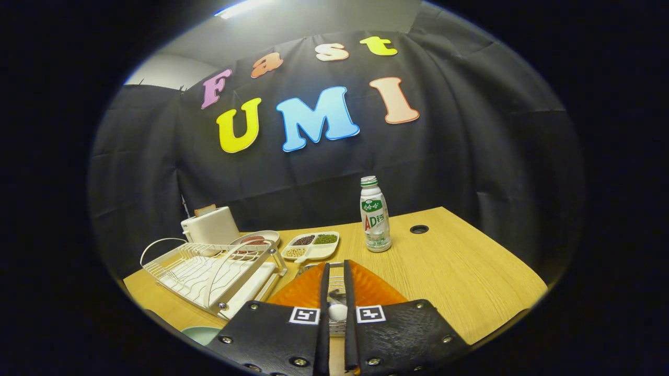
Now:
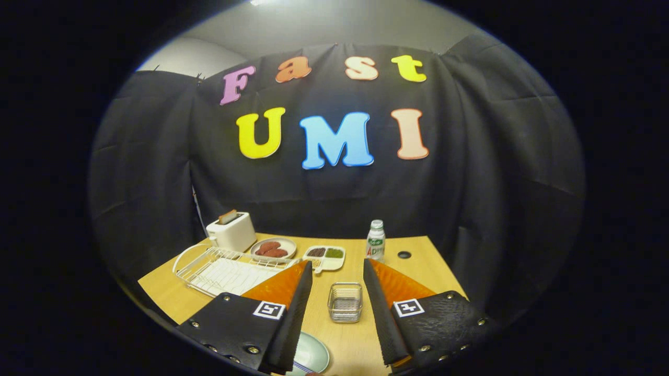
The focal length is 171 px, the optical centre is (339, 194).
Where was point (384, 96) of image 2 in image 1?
[359, 71]
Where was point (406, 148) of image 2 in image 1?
[394, 113]
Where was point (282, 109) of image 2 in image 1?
[258, 99]
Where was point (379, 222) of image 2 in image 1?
[372, 177]
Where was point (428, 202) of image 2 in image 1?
[435, 170]
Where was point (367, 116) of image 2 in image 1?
[344, 88]
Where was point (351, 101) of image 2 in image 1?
[326, 80]
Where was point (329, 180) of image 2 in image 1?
[314, 160]
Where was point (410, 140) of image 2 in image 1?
[395, 104]
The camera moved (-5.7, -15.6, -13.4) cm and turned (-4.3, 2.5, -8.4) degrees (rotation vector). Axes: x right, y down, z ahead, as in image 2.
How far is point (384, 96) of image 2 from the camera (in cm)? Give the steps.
In image 1: (359, 71)
Lens distortion: too large to triangulate
Depth ≈ 69.8 cm
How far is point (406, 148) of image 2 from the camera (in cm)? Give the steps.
In image 1: (394, 113)
Lens distortion: too large to triangulate
Depth ≈ 74.8 cm
